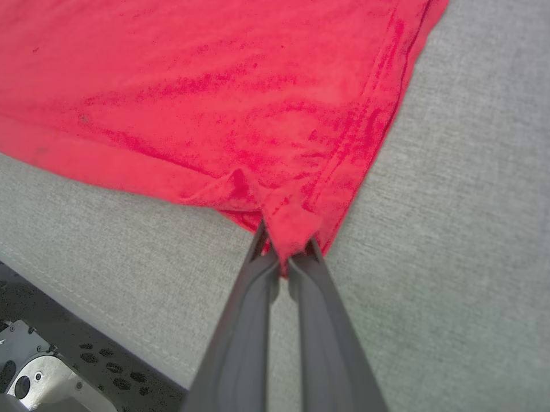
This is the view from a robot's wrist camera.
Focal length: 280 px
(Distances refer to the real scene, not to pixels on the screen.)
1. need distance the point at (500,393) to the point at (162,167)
Approximately 0.180 meters
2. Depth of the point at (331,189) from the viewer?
Approximately 0.129 meters
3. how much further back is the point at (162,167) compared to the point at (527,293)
Approximately 0.038 meters
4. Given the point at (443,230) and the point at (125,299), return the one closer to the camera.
The point at (443,230)
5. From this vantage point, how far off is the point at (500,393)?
Approximately 0.105 meters
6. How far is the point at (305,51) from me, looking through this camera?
Approximately 0.149 meters
